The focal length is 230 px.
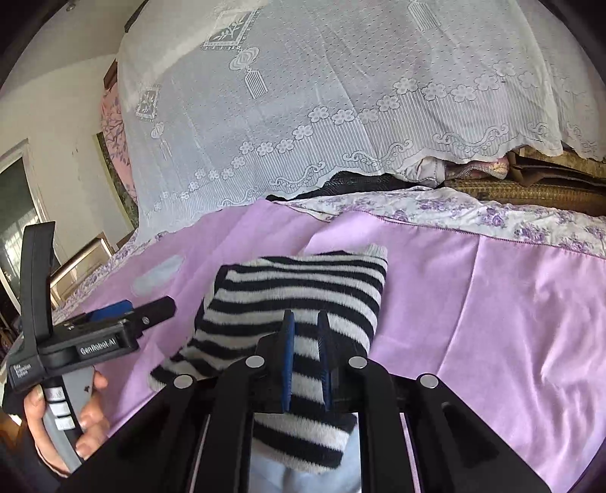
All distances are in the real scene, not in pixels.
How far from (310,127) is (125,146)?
52.16 inches

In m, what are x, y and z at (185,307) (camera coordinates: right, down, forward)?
(-0.174, 0.072, 0.306)

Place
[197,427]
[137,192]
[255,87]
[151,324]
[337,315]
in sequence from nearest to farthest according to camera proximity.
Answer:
[197,427], [151,324], [337,315], [255,87], [137,192]

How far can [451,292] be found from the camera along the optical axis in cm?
22.0

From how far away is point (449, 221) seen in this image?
30.0 centimetres

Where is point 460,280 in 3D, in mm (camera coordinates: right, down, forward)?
(182, 26, 228)

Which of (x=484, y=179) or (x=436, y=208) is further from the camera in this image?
(x=484, y=179)

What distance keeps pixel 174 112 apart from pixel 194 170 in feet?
0.77

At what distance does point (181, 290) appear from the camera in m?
0.35

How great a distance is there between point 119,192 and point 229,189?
1240mm

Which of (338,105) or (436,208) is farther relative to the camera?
(338,105)

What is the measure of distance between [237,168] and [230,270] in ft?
1.60

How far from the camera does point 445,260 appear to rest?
25.6cm

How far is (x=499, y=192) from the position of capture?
1.128 ft

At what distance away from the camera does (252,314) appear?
213 millimetres

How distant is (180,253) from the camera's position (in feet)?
1.78

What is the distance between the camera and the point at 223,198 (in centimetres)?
73.3
